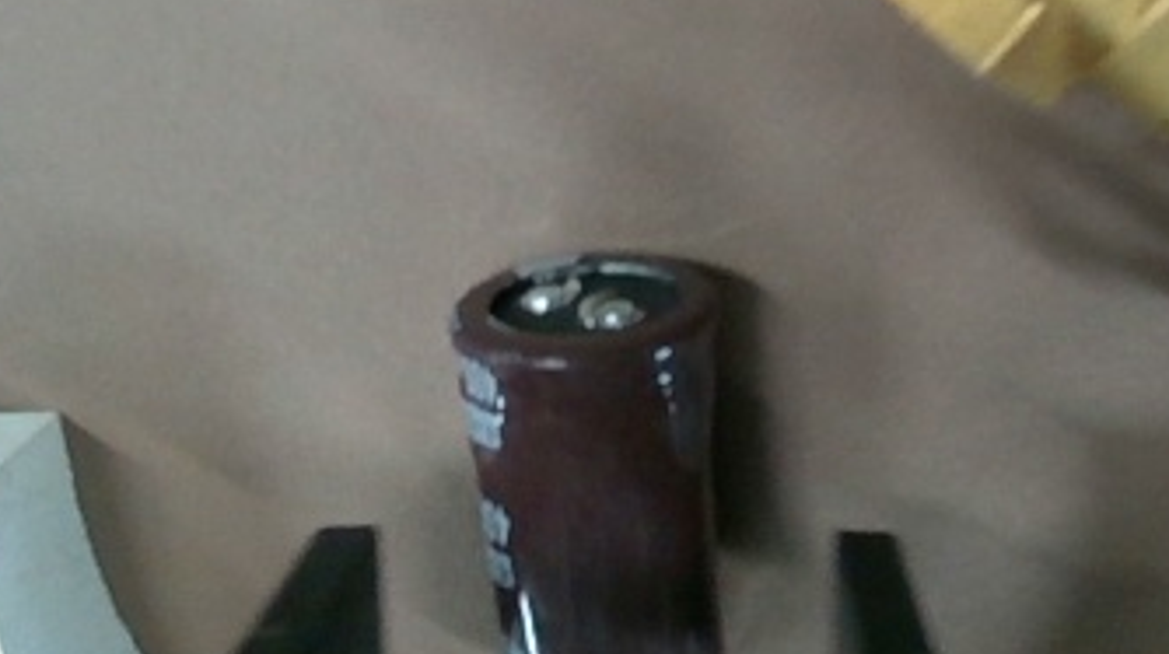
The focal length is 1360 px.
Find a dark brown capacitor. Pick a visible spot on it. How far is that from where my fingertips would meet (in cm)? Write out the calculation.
Where the fingertips would meet: at (601, 646), depth ≈ 16.4 cm
Dark brown capacitor: at (586, 354), depth ≈ 13.6 cm
Ahead = object depth - fingertip depth = 13.6 - 16.4 = -2.8 cm
Right of the fingertips ≈ 0.0 cm
Down from the fingertips ≈ -4.0 cm
Total distance = √(ahead² + right² + down²) = √((-2.8)² + 0.0² + (-4.0)²) = 4.9 cm
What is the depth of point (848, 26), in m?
0.152
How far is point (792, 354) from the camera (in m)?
0.164
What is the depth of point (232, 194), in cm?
16.9
